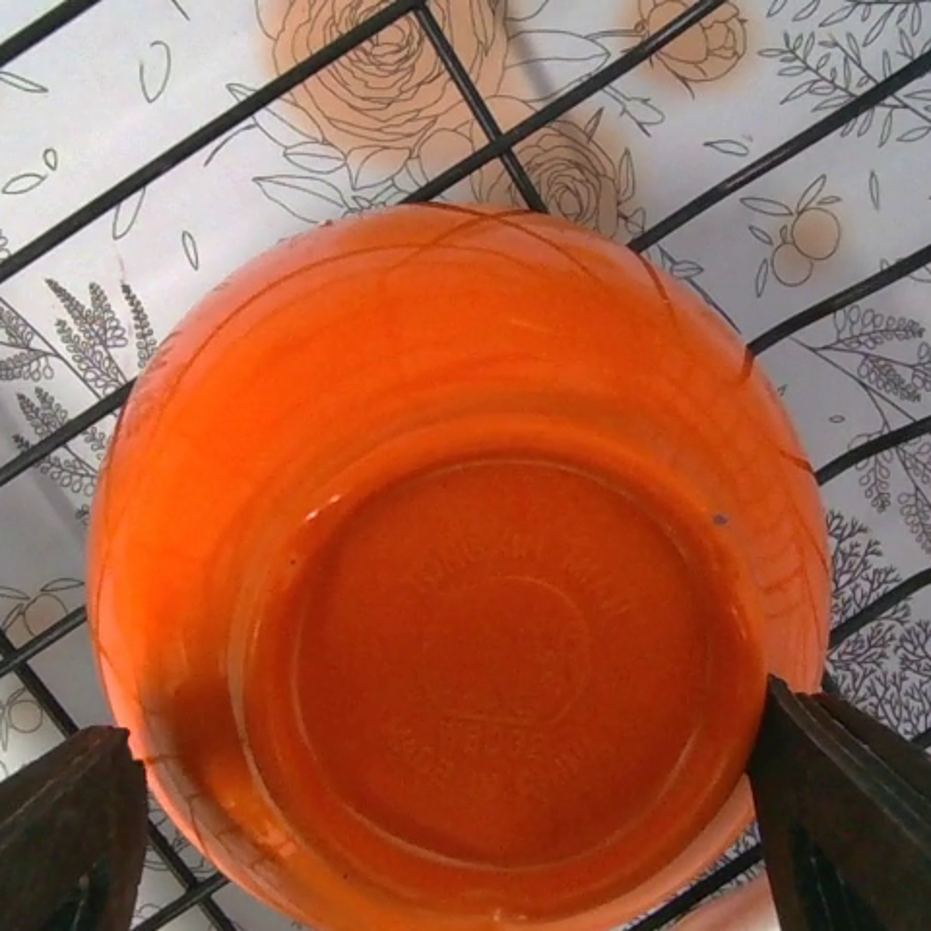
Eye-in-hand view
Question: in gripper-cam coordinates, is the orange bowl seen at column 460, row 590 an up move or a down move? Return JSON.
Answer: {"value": "up"}

